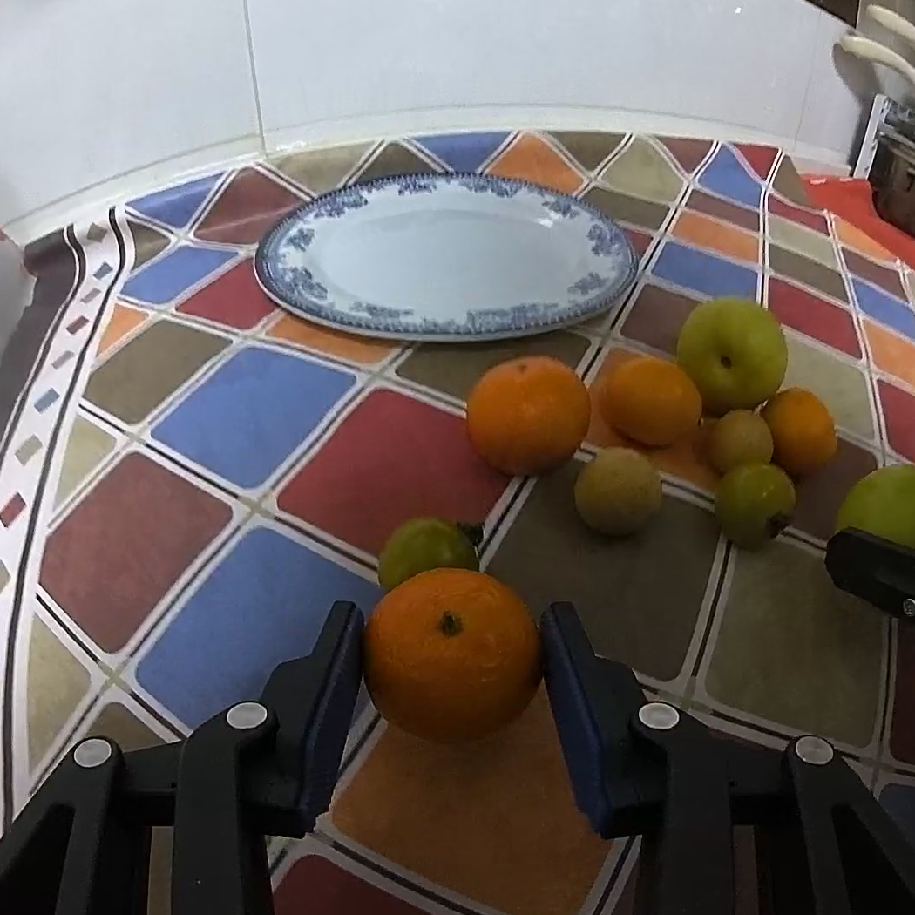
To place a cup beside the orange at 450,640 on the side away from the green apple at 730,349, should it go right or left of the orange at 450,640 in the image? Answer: Left
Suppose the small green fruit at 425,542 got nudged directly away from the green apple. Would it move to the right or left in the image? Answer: Left
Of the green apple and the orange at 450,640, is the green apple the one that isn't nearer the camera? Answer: Yes
